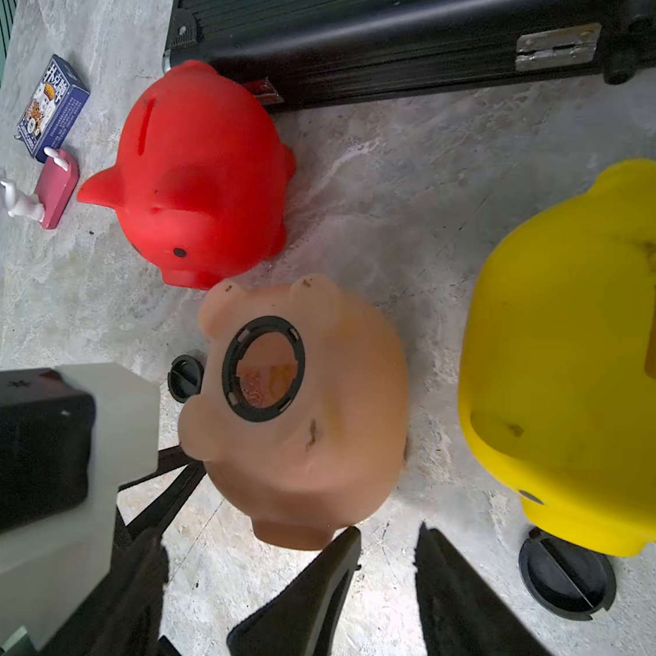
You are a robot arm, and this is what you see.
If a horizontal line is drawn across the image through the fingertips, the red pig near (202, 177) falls above it.
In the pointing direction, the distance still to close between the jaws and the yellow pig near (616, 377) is 1.1 inches.
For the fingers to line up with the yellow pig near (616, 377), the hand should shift 3.6 inches right.
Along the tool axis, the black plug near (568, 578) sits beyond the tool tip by 2.1 inches.
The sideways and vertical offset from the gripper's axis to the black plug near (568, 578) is 5.3 inches right and 3.7 inches down.
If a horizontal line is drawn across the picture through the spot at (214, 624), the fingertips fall above it.
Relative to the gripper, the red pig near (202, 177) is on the left.
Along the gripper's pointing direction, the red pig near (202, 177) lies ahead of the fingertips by 6.0 inches.
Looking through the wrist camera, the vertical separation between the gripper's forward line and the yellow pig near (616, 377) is 1.1 inches up.
